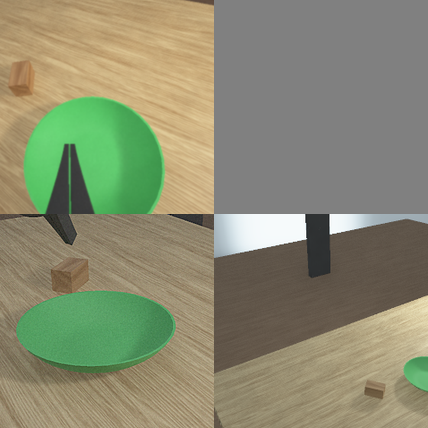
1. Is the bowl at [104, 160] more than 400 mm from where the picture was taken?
No
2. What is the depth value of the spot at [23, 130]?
Approx. 290 mm
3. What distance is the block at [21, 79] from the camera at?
Approx. 301 mm
